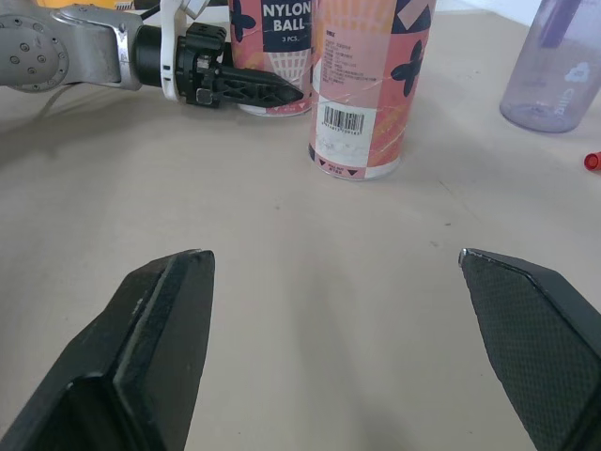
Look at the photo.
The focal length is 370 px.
Query: Depth reading at point (318, 347)?
Result: About 161 mm.
Query: Need depth of point (115, 188) from the camera.
Result: About 239 mm.
Query: How much distance lies between point (286, 98) and point (377, 346), point to point?
Result: About 219 mm.
Query: Please give distance of point (354, 397) from point (115, 188).
Result: About 195 mm.
Query: depth of point (55, 310)
Result: About 170 mm.
Query: Which one is less deep in the scene, point (378, 220) or point (354, 397)?
Result: Point (354, 397).
